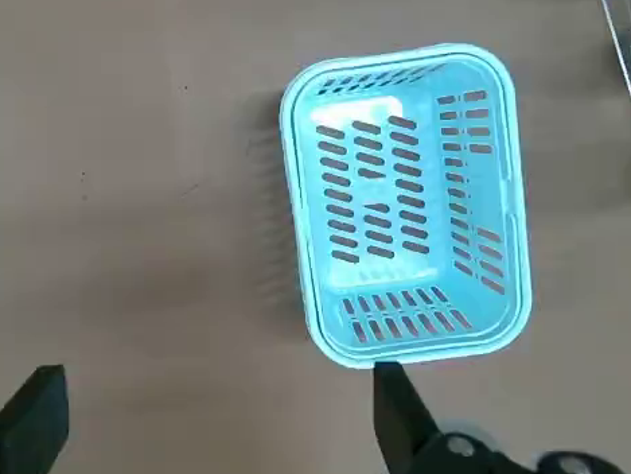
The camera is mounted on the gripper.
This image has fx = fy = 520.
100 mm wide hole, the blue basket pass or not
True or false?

false

